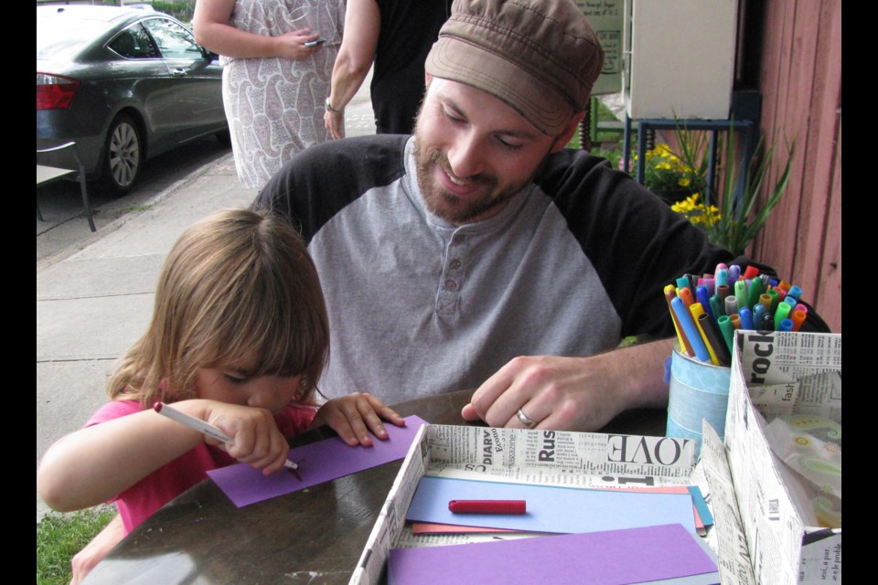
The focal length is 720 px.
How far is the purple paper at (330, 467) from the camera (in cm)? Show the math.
Edge pixels: (212, 482), (424, 424)
Real size parallel to the image plane: about 32.5 cm
Apparent size = sqrt((424 - 212)^2 + (482 - 424)^2) = 220 px
Depth = focal length * real size / apparent size = 720 * 32.5 / 220 = 106.4 cm
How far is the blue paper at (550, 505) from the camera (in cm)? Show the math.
Edge pixels: (412, 500), (694, 518)
Real size parallel to the image plane: about 34.7 cm
Apparent size = sqrt((694 - 412)^2 + (518 - 500)^2) = 283 px
Depth = focal length * real size / apparent size = 720 * 34.7 / 283 = 88.3 cm
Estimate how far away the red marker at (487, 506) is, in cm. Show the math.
Edge pixels: (448, 507), (526, 507)
Real size parallel to the image plane: about 9.6 cm
Apparent size = 526 - 448 = 78 px
Depth = focal length * real size / apparent size = 720 * 9.6 / 78 = 88.6 cm
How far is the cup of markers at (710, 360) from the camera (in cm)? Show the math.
Edge pixels: (722, 263), (722, 436)
Real size parallel to the image plane: about 22.5 cm
Apparent size = 436 - 263 = 173 px
Depth = focal length * real size / apparent size = 720 * 22.5 / 173 = 93.6 cm
